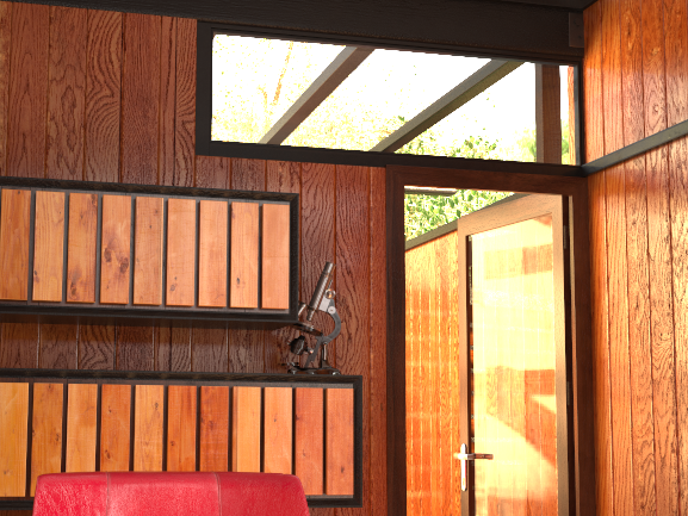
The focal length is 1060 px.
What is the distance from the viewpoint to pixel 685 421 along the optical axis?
323cm

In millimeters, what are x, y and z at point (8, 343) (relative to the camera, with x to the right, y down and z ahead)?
(-1020, 260, 3140)

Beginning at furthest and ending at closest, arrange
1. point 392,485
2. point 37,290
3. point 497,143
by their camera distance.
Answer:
point 497,143, point 392,485, point 37,290

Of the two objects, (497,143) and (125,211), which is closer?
(125,211)

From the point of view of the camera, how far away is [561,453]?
3760 mm

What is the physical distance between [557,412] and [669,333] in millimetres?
612

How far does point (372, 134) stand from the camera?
3.64 meters

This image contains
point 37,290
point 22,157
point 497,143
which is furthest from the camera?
point 497,143

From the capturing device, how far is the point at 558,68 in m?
3.89

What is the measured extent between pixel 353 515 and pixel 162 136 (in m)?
1.37

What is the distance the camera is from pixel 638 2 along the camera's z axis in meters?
3.60

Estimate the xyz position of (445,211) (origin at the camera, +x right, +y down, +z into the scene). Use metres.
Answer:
(1.14, -0.52, 12.16)

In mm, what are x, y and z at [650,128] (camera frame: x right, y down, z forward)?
(967, -410, 3488)

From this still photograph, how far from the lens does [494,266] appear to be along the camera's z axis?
4.21 m

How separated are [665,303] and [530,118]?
86cm

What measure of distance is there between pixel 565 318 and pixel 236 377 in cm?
133

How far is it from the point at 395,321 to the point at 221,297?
72 cm

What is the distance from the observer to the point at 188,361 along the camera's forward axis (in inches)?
130

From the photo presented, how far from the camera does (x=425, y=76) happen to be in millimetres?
3727

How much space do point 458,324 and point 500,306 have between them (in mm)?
671

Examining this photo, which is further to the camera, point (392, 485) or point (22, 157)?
point (392, 485)

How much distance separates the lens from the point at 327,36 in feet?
11.9

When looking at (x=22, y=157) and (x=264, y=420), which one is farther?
(x=22, y=157)
